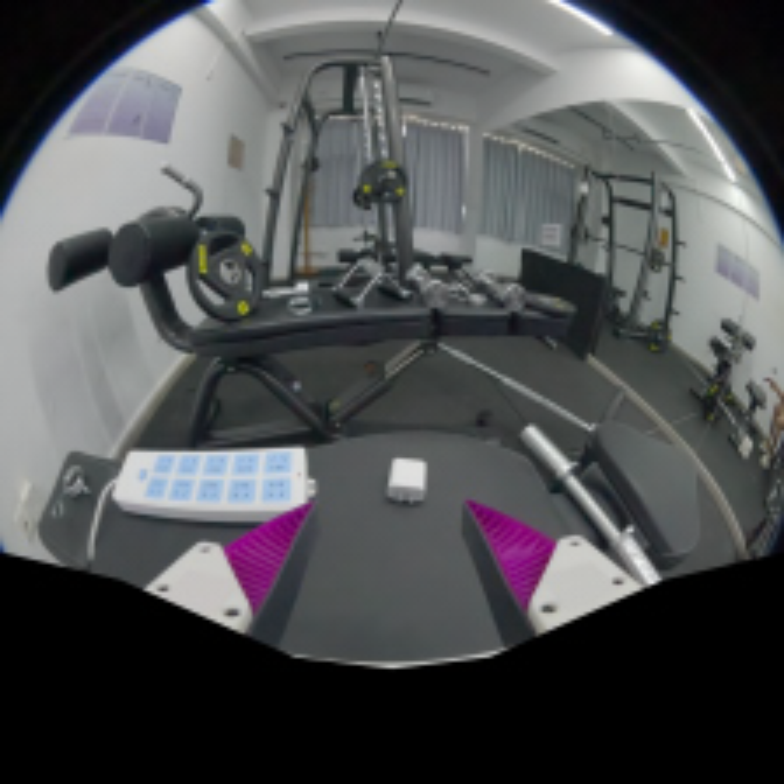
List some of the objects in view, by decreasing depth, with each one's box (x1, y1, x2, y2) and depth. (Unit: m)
gray curtain: [483, 140, 578, 256]; 3.842 m
gray curtain: [312, 119, 466, 234]; 3.486 m
black weight bench: [49, 214, 574, 448]; 0.829 m
silver dumbbell: [472, 273, 525, 312]; 0.819 m
silver dumbbell: [406, 266, 452, 308]; 0.784 m
black weight plate: [189, 231, 262, 322]; 0.660 m
chrome metal bar: [522, 427, 662, 588]; 0.453 m
white power adapter: [388, 458, 427, 504]; 0.352 m
white power strip: [112, 448, 315, 522]; 0.296 m

